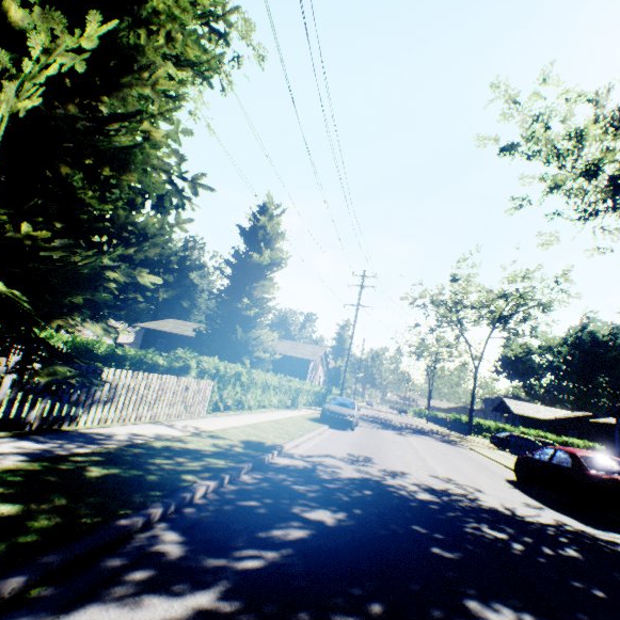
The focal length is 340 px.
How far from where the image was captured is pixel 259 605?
2.73 meters

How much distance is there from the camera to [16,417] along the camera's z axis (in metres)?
5.70

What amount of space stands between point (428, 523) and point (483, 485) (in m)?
6.05

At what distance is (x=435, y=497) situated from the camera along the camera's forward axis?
24.4ft

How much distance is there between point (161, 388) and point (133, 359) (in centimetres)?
215

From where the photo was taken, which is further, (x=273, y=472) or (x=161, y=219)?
(x=273, y=472)

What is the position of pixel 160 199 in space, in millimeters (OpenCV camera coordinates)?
(-3197, -2360, 7407)

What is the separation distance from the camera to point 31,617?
2184 millimetres

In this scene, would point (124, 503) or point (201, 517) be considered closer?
point (124, 503)

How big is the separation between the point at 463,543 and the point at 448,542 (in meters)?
0.28

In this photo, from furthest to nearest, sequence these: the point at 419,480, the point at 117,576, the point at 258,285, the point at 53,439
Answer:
the point at 258,285 → the point at 419,480 → the point at 53,439 → the point at 117,576

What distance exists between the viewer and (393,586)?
3424 mm

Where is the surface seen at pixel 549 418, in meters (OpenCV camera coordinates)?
(35.57, 16.27, 50.03)

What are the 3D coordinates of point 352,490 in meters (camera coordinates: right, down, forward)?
(0.85, 3.60, 6.69)

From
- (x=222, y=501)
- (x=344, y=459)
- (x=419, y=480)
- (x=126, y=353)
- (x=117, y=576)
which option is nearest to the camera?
(x=117, y=576)

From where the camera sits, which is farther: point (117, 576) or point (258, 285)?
point (258, 285)

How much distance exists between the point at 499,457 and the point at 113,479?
865 inches

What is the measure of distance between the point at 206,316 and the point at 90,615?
203ft

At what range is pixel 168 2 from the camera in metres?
5.76

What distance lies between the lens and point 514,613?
3.38 metres

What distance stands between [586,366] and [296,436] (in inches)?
3634

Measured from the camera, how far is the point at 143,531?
3.53 m

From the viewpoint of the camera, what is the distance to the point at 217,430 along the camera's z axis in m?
9.45
